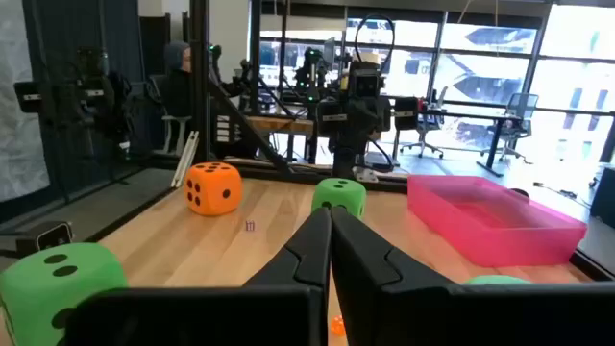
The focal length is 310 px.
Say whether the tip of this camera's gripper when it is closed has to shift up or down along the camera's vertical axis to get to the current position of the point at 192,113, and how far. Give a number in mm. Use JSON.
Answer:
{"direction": "up", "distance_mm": 155}

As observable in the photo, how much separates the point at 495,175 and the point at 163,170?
14.114 feet

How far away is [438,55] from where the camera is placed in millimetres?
4592

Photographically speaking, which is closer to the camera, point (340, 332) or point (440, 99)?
point (340, 332)

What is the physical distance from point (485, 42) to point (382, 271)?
5.432 m

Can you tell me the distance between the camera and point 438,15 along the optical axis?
4477 millimetres

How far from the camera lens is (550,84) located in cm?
436.2

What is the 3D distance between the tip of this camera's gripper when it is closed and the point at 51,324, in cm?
26.6

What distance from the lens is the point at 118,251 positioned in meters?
0.434

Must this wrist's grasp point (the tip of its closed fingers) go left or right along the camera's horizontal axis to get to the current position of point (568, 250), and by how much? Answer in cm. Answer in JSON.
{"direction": "right", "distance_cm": 39.5}

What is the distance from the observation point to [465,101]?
15.257 feet

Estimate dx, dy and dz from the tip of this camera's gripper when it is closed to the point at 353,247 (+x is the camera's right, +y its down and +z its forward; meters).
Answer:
(0.001, 0.000, -0.033)

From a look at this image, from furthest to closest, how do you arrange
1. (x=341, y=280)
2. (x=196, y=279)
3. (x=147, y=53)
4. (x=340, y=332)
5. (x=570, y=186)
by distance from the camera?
(x=570, y=186) > (x=147, y=53) > (x=196, y=279) > (x=340, y=332) > (x=341, y=280)

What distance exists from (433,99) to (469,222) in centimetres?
472.5

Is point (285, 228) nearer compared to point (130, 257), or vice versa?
point (130, 257)

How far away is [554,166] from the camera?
438.7cm

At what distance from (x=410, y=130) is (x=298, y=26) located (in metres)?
4.575

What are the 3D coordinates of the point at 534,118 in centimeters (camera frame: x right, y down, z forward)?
(333.4, -75.2, 449.3)

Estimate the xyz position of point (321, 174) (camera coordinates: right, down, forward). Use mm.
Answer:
(43, 10, 817)

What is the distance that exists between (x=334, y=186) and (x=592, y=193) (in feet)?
14.047

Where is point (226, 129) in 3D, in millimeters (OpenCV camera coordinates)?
(-483, -254, 1924)

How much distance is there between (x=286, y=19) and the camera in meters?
4.627

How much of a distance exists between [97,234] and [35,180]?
8.010ft

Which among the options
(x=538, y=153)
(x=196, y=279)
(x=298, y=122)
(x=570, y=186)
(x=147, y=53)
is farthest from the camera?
(x=538, y=153)

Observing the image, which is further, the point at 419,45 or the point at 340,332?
the point at 419,45

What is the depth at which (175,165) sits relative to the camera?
32.14 inches

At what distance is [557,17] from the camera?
4218mm
